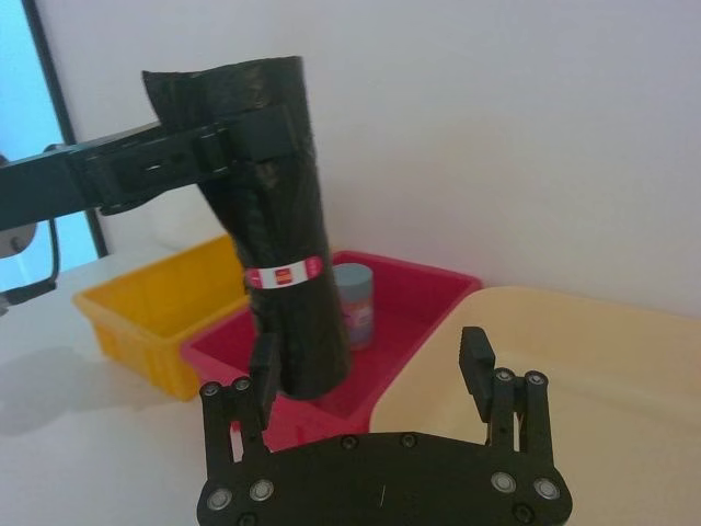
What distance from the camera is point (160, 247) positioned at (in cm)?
77.1

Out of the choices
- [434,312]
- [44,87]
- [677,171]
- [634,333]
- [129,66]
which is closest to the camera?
[677,171]

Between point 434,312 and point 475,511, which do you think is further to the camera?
point 434,312

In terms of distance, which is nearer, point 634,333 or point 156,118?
point 634,333

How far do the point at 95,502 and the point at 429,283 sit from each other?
0.344 meters

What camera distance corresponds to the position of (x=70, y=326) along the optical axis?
1.733ft

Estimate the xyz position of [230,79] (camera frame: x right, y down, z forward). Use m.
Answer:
(-0.042, -0.066, 0.155)

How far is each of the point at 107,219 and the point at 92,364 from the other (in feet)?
1.723

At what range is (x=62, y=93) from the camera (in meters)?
0.802

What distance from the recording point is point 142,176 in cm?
15.7

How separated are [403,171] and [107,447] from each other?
0.372 m

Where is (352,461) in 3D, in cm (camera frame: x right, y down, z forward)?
(0.1, 5.0, 10.8)

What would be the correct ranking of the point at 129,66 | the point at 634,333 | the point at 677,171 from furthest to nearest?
the point at 129,66 > the point at 634,333 > the point at 677,171

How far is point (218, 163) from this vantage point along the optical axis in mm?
161

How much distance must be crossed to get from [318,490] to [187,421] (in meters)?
0.320

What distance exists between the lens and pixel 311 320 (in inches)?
8.22

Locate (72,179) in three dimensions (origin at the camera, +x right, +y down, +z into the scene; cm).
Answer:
(-10.7, -3.3, 16.6)

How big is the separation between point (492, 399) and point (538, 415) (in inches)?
0.57

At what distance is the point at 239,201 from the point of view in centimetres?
17.8

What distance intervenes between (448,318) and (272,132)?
246 mm

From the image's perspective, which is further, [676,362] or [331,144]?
[331,144]

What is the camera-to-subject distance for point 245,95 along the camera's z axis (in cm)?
15.7

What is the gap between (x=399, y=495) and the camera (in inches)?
3.91
